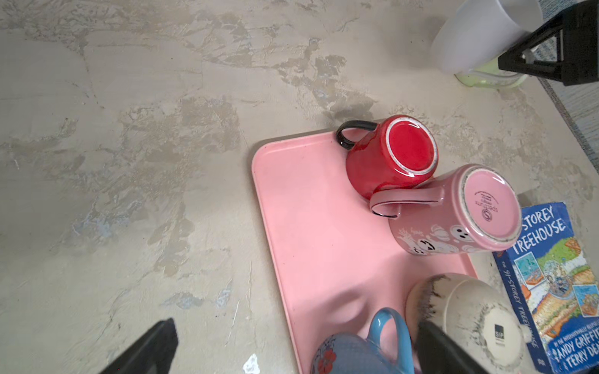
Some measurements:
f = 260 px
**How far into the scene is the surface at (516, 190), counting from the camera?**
~450 millimeters

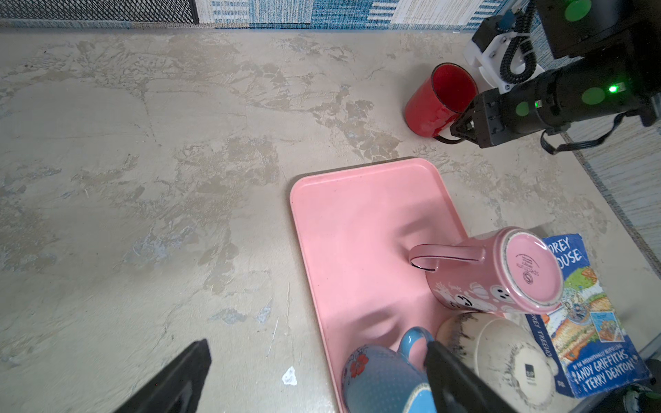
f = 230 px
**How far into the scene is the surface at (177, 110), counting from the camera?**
~350 millimeters

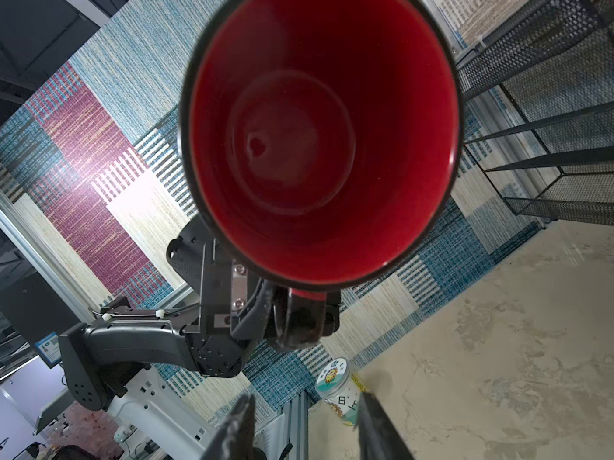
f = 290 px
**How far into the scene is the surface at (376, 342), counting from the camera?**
~757 millimeters

